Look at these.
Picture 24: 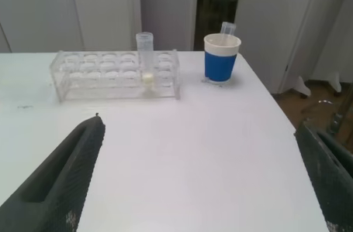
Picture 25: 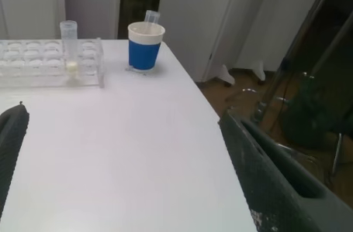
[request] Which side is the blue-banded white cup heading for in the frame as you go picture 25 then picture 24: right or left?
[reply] right
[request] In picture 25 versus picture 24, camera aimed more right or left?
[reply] right
